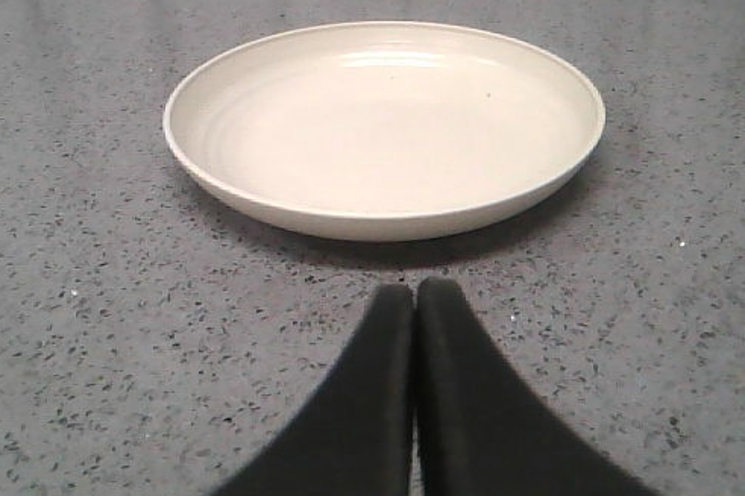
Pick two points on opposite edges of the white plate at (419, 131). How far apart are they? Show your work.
Actual size ≈ 18.2 cm
Opposite edges: (164, 131), (601, 131)
Size in pixels = 601 - 164 = 437 px
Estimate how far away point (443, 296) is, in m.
0.11
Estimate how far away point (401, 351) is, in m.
0.09
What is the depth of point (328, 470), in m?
0.07
